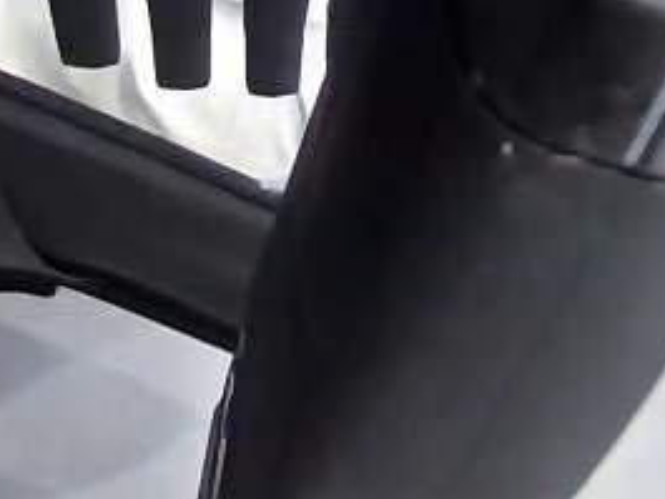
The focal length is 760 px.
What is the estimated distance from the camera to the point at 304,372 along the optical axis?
0.067m

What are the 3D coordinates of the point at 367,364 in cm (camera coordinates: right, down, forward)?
(0.3, 0.9, 6.3)

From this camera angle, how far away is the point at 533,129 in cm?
4.8

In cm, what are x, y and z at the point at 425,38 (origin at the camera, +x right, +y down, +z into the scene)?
(0.6, -1.4, 5.0)

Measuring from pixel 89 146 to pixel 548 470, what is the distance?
25.8 cm

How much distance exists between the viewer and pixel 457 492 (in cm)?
6.9

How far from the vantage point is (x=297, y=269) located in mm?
65

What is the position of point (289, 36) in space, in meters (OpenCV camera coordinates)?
(-0.009, -0.046, 0.160)

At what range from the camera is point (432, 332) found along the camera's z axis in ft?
0.194

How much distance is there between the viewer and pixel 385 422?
65 millimetres

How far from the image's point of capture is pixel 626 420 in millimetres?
66

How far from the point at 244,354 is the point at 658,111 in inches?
1.78

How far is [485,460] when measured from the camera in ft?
0.218

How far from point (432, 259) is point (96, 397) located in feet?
2.773

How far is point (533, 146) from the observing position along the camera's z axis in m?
0.049

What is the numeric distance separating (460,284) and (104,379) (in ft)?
2.793
